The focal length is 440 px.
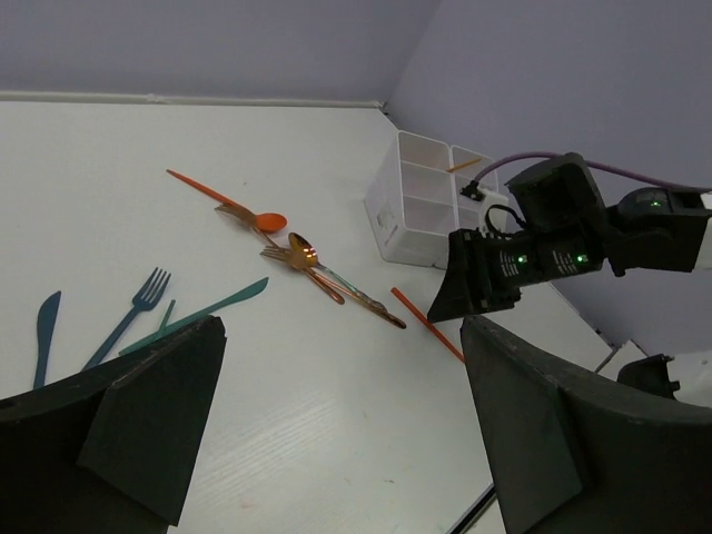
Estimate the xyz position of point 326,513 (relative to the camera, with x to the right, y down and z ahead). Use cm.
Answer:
(-2.9, 21.3, 38.3)

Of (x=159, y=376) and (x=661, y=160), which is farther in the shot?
(x=661, y=160)

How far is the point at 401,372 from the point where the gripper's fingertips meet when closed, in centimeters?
39.1

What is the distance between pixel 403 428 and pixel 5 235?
0.45m

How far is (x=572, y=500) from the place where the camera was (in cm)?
7.5

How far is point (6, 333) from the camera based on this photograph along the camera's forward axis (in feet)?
1.21

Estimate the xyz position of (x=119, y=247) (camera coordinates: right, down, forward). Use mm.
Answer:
(-261, -28, 471)

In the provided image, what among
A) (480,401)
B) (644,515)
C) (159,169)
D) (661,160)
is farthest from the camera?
(661,160)

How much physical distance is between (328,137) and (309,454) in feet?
1.92

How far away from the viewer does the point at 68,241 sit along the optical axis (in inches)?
17.69

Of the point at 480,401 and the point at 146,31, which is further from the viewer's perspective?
the point at 146,31

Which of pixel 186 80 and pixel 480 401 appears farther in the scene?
pixel 186 80

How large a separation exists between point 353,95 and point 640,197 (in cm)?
70.3

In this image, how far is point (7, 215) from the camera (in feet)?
1.44

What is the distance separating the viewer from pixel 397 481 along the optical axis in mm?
430

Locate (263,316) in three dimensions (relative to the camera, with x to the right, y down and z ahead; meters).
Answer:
(-0.108, 0.049, 0.491)

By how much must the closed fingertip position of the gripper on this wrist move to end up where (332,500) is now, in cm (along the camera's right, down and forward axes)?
(-1.9, 18.9, 24.3)

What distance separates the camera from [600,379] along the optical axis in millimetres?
88

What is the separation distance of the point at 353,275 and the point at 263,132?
0.31 meters

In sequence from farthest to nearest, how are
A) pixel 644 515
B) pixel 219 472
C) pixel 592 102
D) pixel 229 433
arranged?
pixel 592 102 → pixel 229 433 → pixel 219 472 → pixel 644 515

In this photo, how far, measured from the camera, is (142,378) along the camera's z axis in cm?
9.3

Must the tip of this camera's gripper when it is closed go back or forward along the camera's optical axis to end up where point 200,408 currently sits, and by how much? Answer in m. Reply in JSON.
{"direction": "back", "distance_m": 0.022}

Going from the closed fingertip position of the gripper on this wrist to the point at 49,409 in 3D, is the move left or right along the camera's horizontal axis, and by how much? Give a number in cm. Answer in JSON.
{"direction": "left", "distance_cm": 4.3}

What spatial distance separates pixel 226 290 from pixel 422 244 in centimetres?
28.1

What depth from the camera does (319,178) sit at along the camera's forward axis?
0.71 metres

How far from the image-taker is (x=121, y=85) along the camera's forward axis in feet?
2.14

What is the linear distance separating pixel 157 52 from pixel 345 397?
1.880 ft
